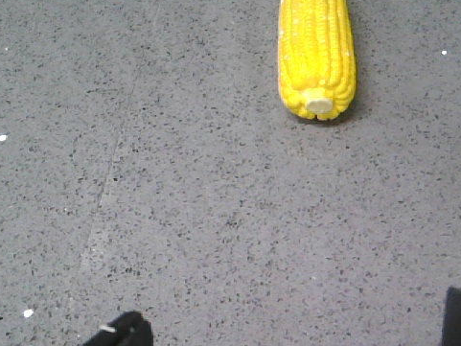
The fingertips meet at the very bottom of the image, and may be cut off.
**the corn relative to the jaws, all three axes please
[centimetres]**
1.1 to the right, 6.1 up and 21.5 forward

